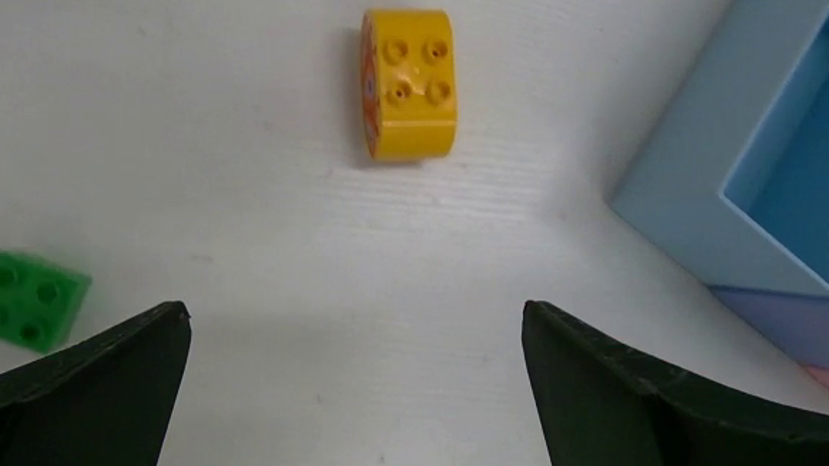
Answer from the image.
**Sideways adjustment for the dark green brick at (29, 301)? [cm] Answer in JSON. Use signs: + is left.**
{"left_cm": 12.6}

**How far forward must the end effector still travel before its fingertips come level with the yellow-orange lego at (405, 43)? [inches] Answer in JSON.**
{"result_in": 4.7}

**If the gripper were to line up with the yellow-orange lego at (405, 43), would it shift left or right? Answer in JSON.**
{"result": "right"}

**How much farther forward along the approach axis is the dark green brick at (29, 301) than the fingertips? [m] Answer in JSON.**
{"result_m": 0.039}

